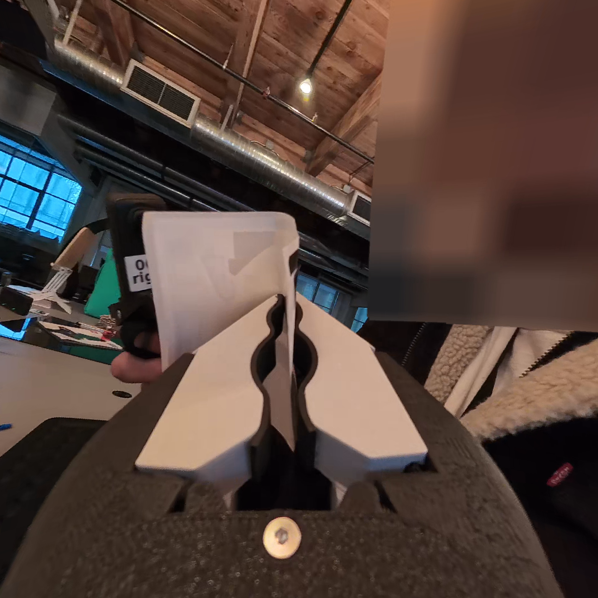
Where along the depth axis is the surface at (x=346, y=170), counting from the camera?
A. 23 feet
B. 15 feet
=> B
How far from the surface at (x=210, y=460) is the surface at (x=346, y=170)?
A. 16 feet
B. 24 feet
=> A
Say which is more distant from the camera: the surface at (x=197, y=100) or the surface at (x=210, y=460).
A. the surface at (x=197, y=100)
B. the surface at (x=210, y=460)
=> A
